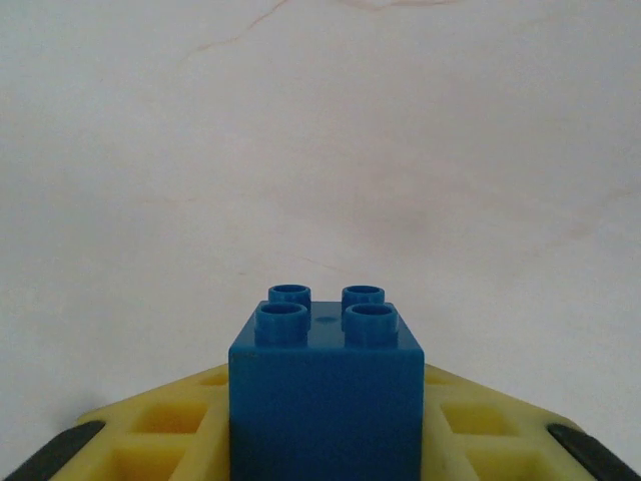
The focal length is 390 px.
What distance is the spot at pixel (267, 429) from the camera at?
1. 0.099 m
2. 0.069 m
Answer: 2. 0.069 m
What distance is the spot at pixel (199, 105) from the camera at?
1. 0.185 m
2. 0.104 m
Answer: 1. 0.185 m
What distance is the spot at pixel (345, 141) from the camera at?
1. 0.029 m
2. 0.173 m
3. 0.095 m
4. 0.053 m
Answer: 2. 0.173 m
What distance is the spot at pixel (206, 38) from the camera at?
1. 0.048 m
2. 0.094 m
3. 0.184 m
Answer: 3. 0.184 m
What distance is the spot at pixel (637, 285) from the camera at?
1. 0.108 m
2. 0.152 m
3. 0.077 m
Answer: 2. 0.152 m
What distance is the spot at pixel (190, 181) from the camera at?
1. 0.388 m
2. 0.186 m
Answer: 2. 0.186 m
